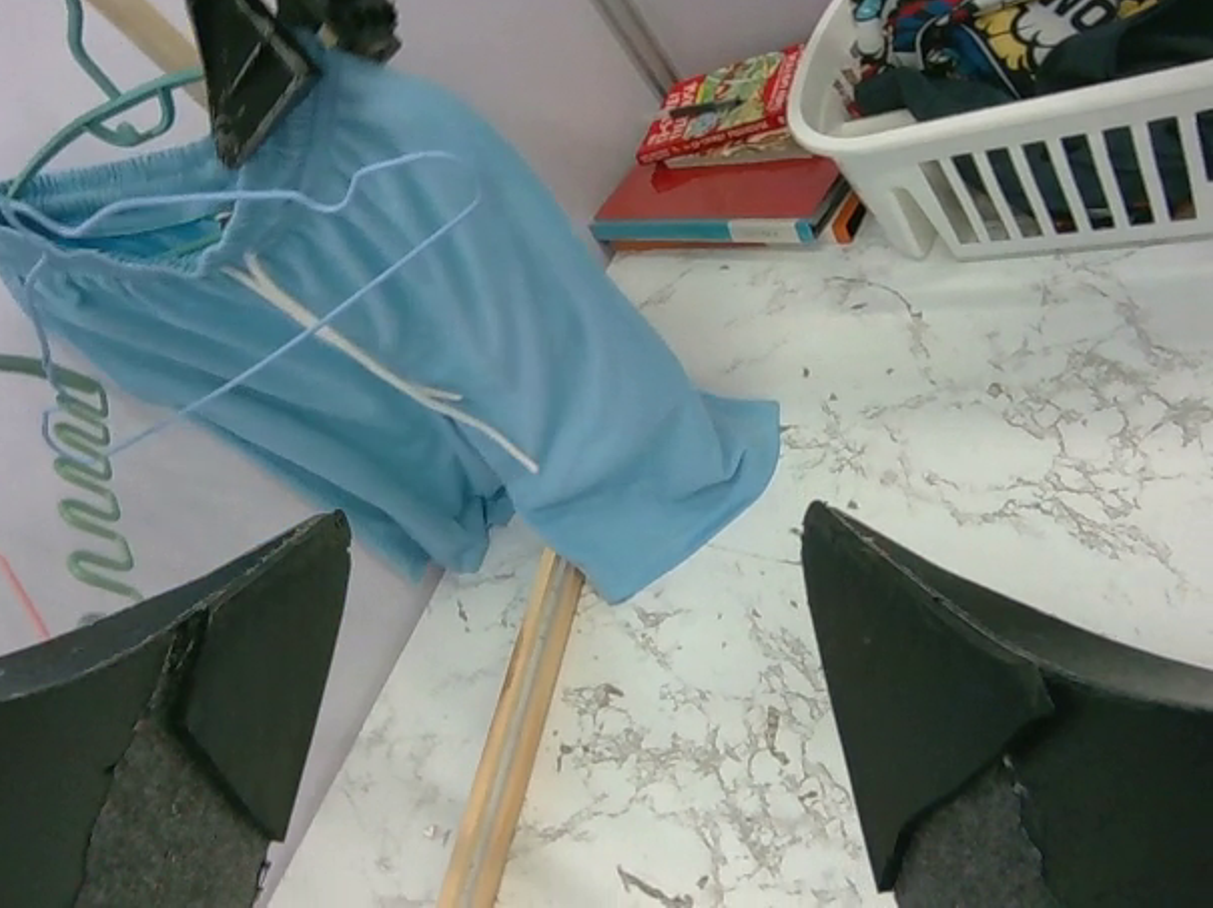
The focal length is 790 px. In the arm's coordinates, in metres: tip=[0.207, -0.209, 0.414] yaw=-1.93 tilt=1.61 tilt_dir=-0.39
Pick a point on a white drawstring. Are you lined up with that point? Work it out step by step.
White drawstring: pixel (257, 281)
Where the gripper would land if lowered straight down: (1069, 904)
Offset right in the picture ≈ -0.253 m
Offset up in the picture ≈ 0.295 m
Picture right, in the arm's axes = (cos(yaw), sin(yaw)) = (cos(-1.93), sin(-1.93)) = (-0.352, -0.936)
Picture up, in the arm's axes = (-sin(yaw), cos(yaw)) = (0.936, -0.352)
Move = offset right · picture right + offset up · picture up = -0.253 · (-0.352, -0.936) + 0.295 · (0.936, -0.352) = (0.365, 0.133) m
Goal = tip + move = (0.207, -0.209) + (0.365, 0.133) = (0.572, -0.076) m
Length of the move = √(0.365² + 0.133²) = 0.388 m
Lined up (within 0.02 m)? 0.388 ≥ 0.02, so no
